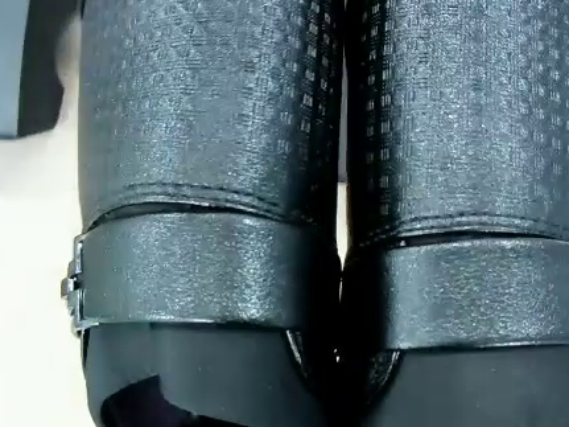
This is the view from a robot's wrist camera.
camera to the spot at pixel (x=519, y=382) distance pls
Answer:
79 millimeters
From the camera, how far is the spot at pixel (x=234, y=156)?
Answer:
91 millimeters
distance the spot at pixel (x=151, y=312) and the spot at pixel (x=403, y=87)
Answer:
67 millimeters
How far does the camera sit from the spot at pixel (x=388, y=303)?
Answer:
91 millimeters
Give me the depth of the spot at pixel (x=209, y=377).
Answer:
85 millimeters
